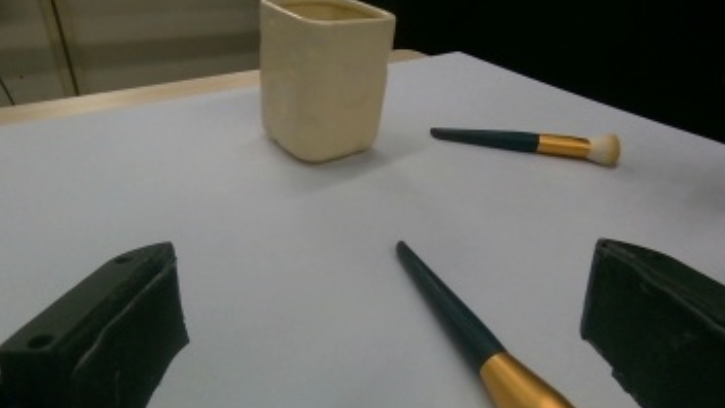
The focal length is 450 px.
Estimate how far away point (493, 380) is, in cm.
19.4
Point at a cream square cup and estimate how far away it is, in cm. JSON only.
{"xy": [326, 31], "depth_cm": 29.3}
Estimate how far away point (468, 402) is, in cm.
20.1
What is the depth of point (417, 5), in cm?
125.7
